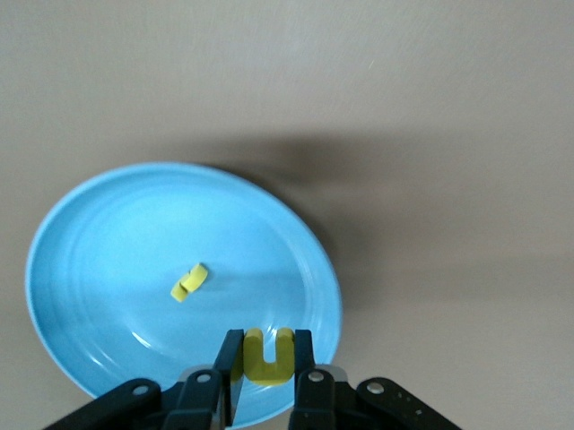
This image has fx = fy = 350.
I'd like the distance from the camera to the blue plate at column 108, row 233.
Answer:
Roughly 21.6 centimeters.
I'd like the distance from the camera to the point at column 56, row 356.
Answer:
Roughly 22.8 centimeters.
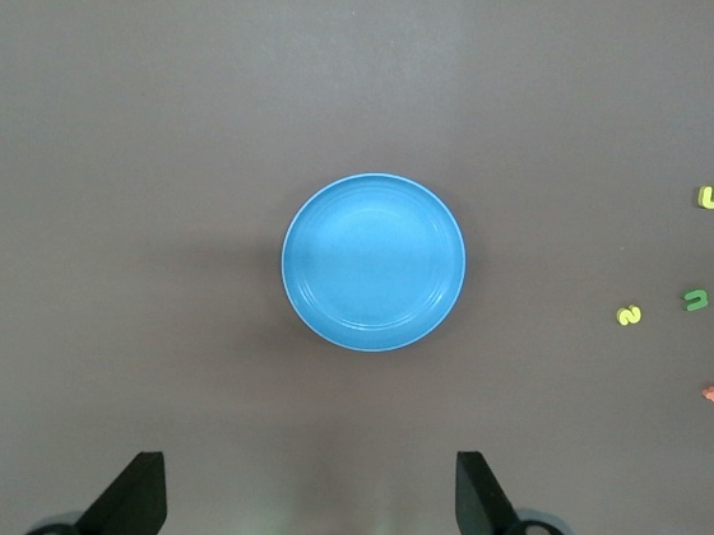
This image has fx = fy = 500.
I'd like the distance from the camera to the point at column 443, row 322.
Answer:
Roughly 57.5 centimeters.
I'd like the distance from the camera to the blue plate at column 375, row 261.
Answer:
Roughly 54.8 centimeters.
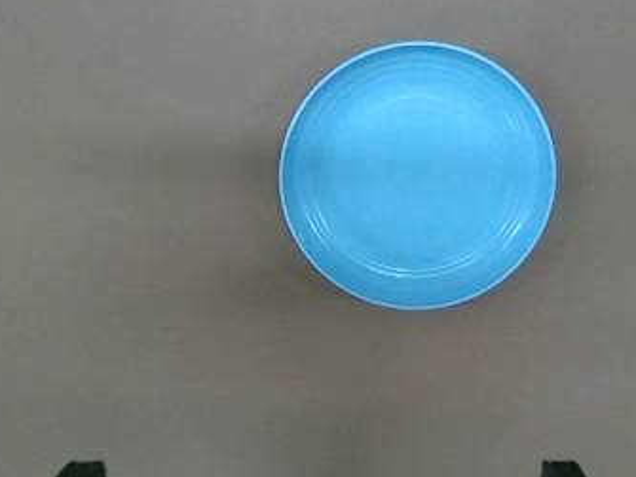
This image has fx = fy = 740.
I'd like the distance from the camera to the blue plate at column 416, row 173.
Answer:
Roughly 53.5 centimeters.
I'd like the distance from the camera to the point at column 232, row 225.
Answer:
Roughly 56.4 centimeters.
